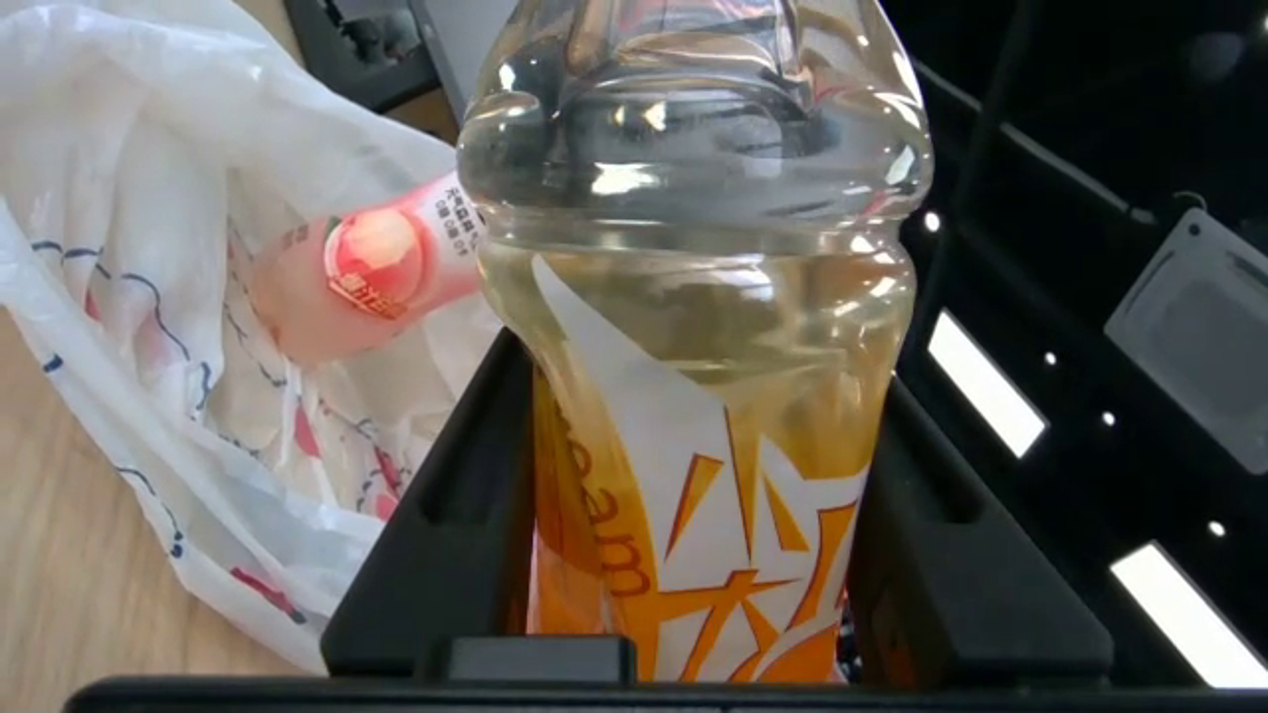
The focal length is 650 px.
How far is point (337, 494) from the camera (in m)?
0.312
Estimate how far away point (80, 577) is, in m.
0.164
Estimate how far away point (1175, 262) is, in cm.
281.5
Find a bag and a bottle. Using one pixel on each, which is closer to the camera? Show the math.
Bag: at (183, 147), depth ≈ 27.2 cm
Bottle: at (377, 264), depth ≈ 31.4 cm
Depths: 27.2 < 31.4
Answer: bag
